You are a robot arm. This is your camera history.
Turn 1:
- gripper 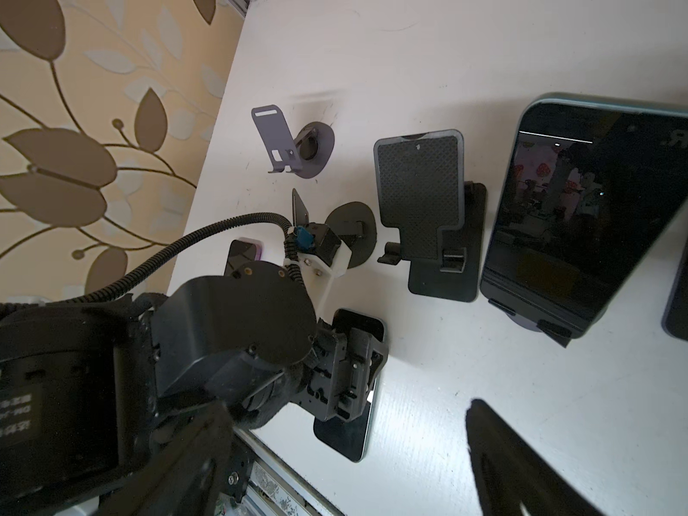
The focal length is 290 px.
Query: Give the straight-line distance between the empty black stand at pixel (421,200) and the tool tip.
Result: 0.164 metres.
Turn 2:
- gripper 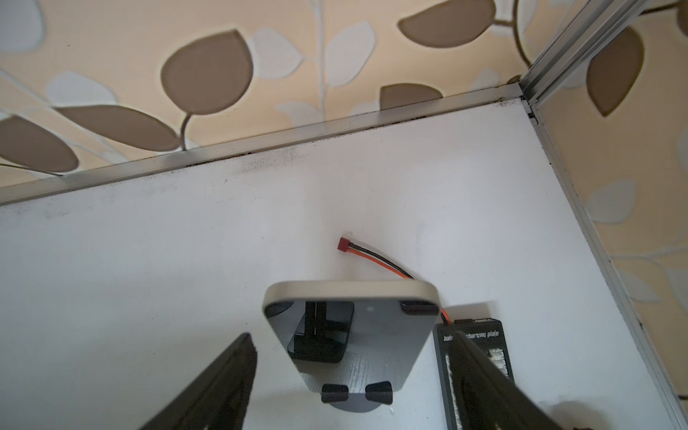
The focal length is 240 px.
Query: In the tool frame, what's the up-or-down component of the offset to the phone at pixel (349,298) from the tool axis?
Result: 0.021 metres up.
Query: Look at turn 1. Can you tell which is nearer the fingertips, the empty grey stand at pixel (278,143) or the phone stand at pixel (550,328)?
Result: The phone stand.
